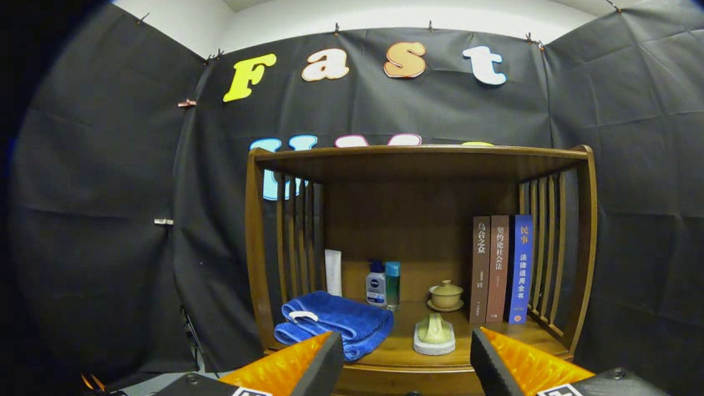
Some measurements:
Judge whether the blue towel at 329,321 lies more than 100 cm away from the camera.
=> no
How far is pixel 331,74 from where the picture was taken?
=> 121.3 cm
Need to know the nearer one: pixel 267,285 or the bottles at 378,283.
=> pixel 267,285
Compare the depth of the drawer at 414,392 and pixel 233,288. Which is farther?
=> pixel 233,288
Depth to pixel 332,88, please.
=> 119.4 cm
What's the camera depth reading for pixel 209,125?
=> 130.9 cm
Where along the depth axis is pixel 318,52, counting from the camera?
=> 125.6 cm
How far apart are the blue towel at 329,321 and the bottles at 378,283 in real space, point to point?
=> 24.9 cm
